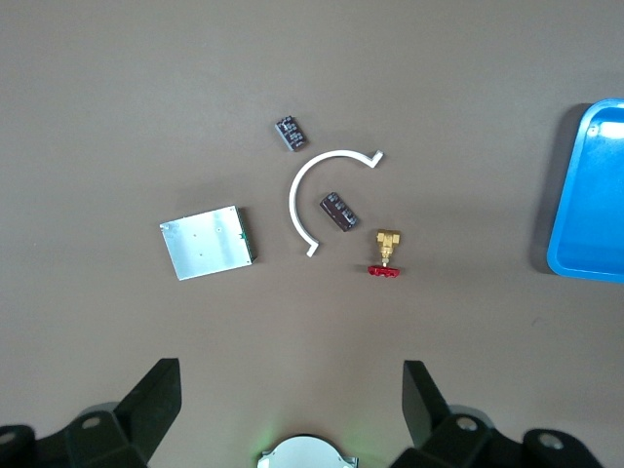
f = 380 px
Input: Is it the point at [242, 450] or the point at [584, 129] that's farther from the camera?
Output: point at [242, 450]
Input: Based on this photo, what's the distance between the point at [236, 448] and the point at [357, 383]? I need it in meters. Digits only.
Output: 0.279
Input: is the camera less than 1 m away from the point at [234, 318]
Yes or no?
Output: yes
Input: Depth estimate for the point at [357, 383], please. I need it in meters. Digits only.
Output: 0.686
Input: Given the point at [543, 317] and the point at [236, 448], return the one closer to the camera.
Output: point at [543, 317]
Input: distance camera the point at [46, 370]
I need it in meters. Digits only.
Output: 0.726
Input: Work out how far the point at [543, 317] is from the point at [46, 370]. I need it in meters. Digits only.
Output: 0.920
